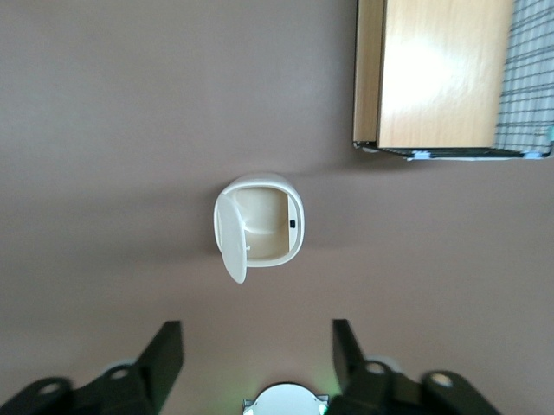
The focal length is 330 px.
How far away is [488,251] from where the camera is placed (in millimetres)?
655

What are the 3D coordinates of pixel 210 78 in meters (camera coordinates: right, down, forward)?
(-0.121, -0.224, 0.572)

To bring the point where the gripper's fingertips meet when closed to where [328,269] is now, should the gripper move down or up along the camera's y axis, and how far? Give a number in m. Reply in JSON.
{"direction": "down", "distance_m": 0.068}

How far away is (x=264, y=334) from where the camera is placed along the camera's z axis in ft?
2.265

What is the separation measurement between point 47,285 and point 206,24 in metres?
0.584

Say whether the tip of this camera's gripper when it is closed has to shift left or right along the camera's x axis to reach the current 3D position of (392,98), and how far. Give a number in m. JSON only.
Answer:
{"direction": "right", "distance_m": 0.155}

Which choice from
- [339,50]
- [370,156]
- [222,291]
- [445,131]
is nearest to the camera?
[445,131]

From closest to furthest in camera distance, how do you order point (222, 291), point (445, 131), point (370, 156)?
point (445, 131), point (370, 156), point (222, 291)

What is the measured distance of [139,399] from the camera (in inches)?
3.38

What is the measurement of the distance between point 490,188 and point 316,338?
451 mm

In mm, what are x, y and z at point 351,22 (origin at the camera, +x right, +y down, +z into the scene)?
(119, -311, 555)

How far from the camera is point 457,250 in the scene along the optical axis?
0.654 meters

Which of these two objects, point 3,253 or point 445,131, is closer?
point 445,131

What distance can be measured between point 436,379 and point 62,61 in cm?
69.4

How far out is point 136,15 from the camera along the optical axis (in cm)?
54.8

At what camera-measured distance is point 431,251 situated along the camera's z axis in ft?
2.142

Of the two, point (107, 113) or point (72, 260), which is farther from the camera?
point (72, 260)

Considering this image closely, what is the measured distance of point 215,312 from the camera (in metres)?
0.677

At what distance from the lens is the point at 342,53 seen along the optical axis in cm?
56.6

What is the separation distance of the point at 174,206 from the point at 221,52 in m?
0.286

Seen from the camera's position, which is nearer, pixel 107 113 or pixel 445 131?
pixel 445 131

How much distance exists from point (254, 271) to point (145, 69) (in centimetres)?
41.4

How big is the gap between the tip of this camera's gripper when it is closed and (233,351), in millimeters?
604

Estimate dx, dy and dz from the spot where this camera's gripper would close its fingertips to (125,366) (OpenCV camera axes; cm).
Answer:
(-4.0, -0.3, -4.9)

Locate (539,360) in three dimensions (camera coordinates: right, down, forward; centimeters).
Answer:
(55.9, 33.1, 71.5)

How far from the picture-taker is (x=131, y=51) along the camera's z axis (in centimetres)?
56.1

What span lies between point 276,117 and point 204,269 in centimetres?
32.2
